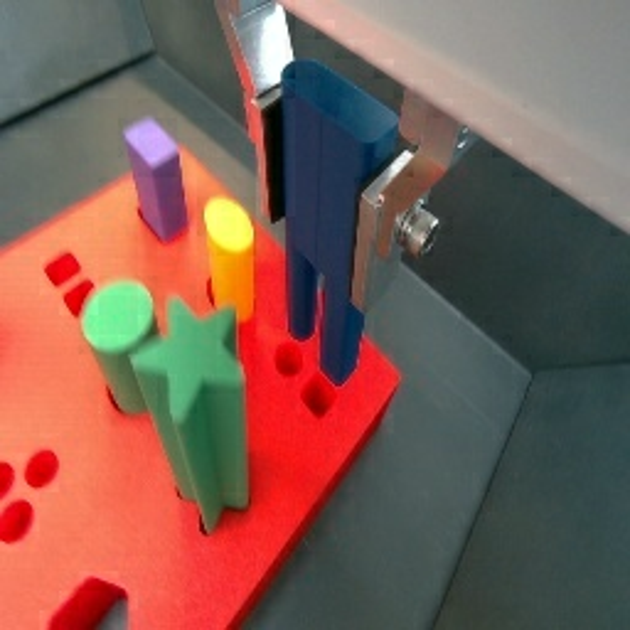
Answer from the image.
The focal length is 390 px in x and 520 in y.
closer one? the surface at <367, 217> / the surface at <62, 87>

The surface at <367, 217>

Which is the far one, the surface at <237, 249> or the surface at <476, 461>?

The surface at <476, 461>

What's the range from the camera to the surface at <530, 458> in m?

Around 0.259 meters

